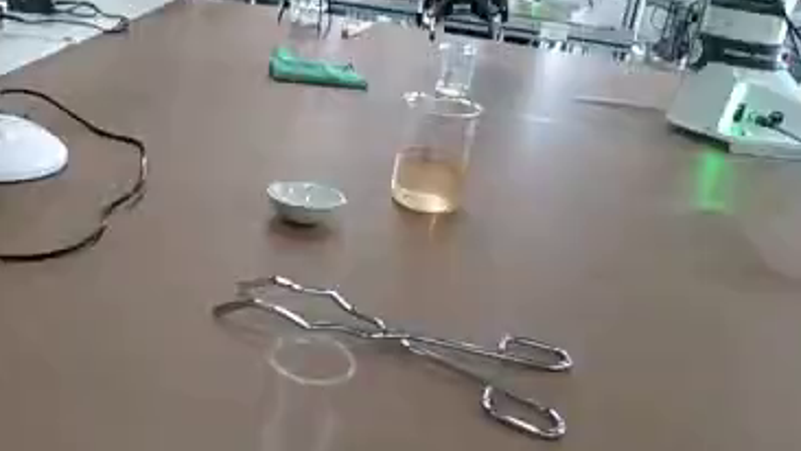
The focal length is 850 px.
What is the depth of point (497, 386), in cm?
51.8
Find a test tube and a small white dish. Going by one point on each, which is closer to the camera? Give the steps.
Test tube: at (311, 366), depth ≈ 23.6 cm
Small white dish: at (300, 202), depth ≈ 72.5 cm
Depths: 23.6 < 72.5
Closer to the camera: test tube
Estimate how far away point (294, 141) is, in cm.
96.4
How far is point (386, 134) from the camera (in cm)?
104.6
